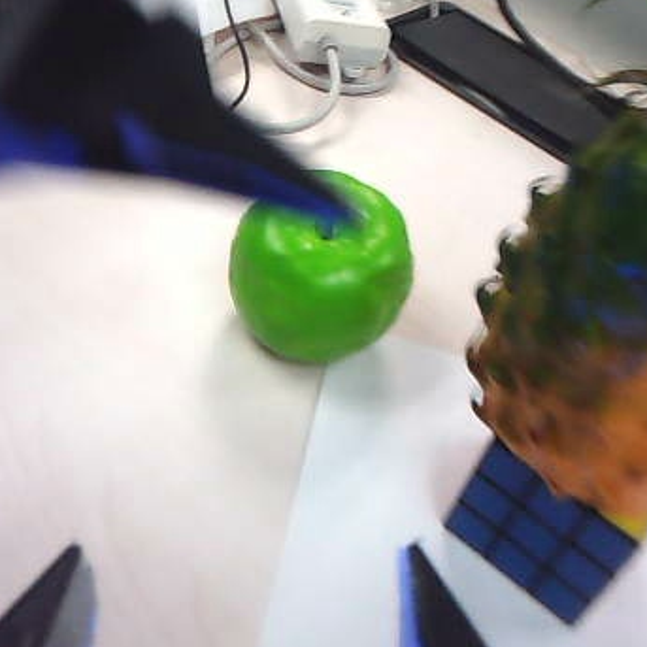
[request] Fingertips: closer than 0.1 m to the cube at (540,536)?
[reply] no
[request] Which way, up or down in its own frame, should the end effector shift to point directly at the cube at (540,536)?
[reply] down
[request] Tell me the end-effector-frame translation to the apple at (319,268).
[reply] right 0.002 m, down 0.108 m, forward 0.212 m
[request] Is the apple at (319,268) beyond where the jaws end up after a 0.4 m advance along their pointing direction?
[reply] no
